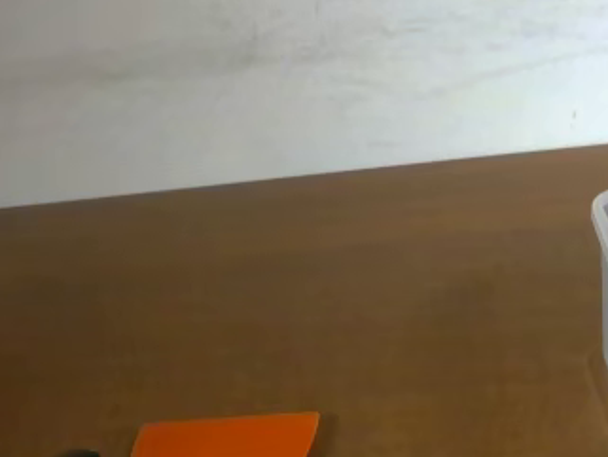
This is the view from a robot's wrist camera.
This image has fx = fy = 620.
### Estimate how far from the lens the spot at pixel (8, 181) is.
around 68.7cm

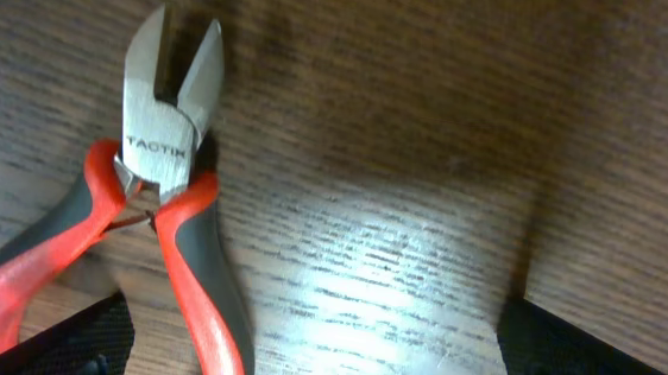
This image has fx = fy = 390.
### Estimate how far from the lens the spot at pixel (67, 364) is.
around 7.0cm

